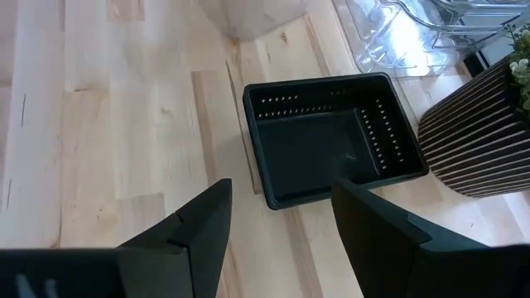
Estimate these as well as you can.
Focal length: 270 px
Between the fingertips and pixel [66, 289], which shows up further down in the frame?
Pixel [66, 289].

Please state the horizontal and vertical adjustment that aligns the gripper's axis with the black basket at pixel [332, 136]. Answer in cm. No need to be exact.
Right 7 centimeters, down 4 centimeters.

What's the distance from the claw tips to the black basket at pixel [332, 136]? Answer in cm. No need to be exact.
Roughly 20 centimeters.

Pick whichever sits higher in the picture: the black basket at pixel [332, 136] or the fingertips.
The black basket at pixel [332, 136].

